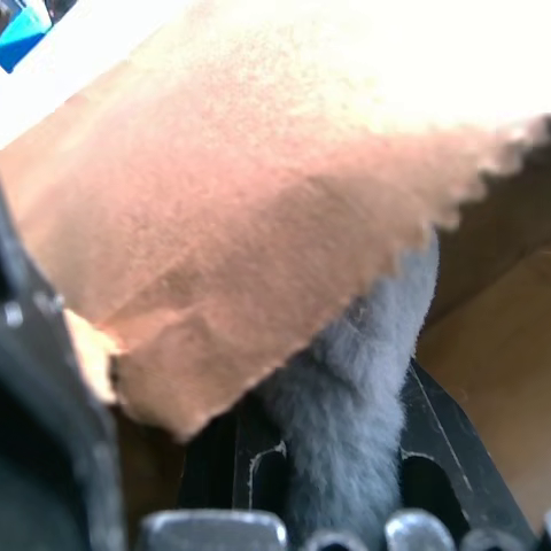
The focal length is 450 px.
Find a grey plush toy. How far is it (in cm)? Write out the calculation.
Location: (355, 378)
Opposite edges: (275, 373), (399, 394)
Apparent span = √((399 − 275)² + (394 − 373)²) = 126 px
Real span ≈ 1.8 cm
Depth = focal length × real span ÷ apparent span = 450 × 1.8 ÷ 126 = 6.4 cm
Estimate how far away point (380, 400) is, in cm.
6.1
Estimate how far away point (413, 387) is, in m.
0.07
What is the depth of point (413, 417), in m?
0.06
